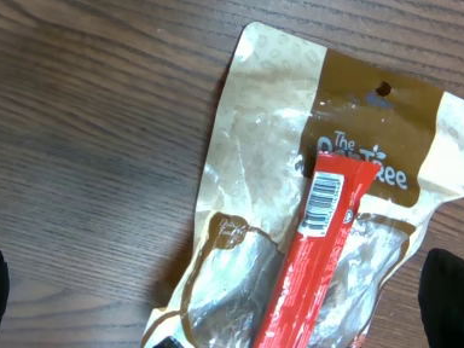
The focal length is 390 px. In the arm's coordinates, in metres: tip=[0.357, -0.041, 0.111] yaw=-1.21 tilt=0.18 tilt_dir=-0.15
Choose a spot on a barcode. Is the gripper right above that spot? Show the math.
Barcode: at (328, 201)
Going straight down, the gripper lands at: (187, 128)
Offset right in the picture: about 0.066 m
Offset up in the picture: about -0.026 m
Picture right, in the arm's axes = (cos(yaw), sin(yaw)) = (cos(-1.21), sin(-1.21)) = (0.353, -0.936)
Picture up, in the arm's axes = (-sin(yaw), cos(yaw)) = (0.936, 0.353)
Move = offset right * picture right + offset up * picture up = 0.066 * (0.353, -0.936) + (-0.026) * (0.936, 0.353) = (-0.001, -0.071) m
Goal = tip + move = (0.357, -0.041) + (-0.001, -0.071) = (0.356, -0.112) m
Distance to move = sqrt((-0.001)^2 + (-0.071)^2) = 0.071 m
Lined up (within 0.02 m)? 0.071 >= 0.02, so no
